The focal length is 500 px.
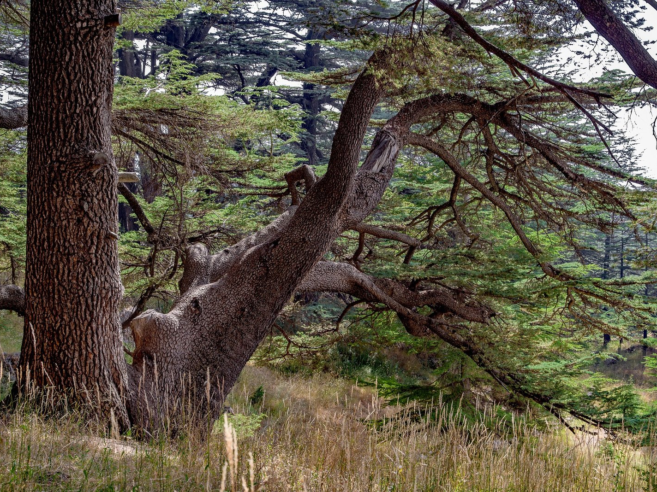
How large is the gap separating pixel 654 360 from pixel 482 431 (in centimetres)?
1163

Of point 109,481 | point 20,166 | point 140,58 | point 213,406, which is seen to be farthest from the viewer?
point 140,58

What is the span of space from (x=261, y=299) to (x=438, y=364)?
10.0m

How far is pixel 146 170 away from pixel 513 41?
779 cm

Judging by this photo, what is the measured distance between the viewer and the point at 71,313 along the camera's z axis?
4000 mm

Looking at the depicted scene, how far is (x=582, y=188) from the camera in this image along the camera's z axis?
6315 mm

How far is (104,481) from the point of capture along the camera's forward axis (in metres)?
2.71

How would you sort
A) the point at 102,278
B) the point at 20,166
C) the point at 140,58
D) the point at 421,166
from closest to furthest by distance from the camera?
1. the point at 102,278
2. the point at 20,166
3. the point at 421,166
4. the point at 140,58

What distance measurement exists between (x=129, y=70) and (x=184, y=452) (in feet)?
54.8

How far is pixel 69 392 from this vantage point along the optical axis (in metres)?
3.96

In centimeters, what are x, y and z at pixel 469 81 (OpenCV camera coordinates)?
(160, -188, 569)

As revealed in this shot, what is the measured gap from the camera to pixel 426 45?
4.49 meters

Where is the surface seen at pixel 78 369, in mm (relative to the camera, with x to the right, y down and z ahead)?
(-2013, 993, 4005)

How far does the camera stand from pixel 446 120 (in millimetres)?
7111

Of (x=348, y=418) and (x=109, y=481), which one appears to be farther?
(x=348, y=418)

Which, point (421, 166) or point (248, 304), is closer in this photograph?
point (248, 304)

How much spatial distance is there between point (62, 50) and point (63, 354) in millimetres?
2392

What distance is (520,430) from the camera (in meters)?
4.15

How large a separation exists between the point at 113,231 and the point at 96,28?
5.30ft

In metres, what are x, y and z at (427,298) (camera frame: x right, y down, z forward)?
(1.38, 0.73, 6.93)

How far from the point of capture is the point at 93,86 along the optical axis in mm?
3970

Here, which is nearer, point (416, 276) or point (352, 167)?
point (352, 167)

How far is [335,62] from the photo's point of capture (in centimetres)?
2050
